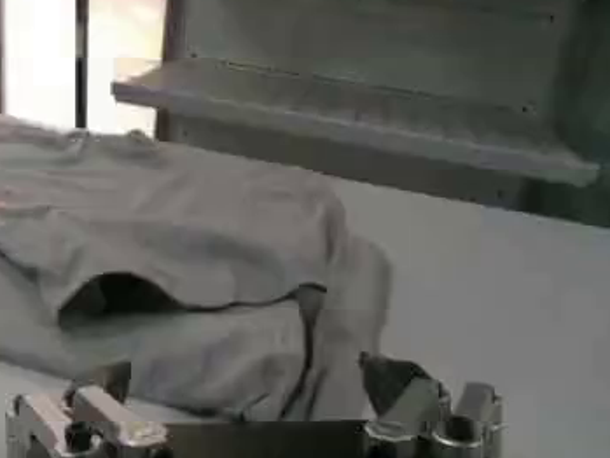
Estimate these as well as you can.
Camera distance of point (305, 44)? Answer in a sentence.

The camera is 1410 mm from point (305, 44).

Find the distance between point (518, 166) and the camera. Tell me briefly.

1075 mm from the camera.

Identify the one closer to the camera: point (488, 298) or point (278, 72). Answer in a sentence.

Point (488, 298) is closest.

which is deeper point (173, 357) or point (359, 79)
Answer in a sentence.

I'd go with point (359, 79).

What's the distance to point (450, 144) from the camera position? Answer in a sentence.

It's about 1077 mm away.

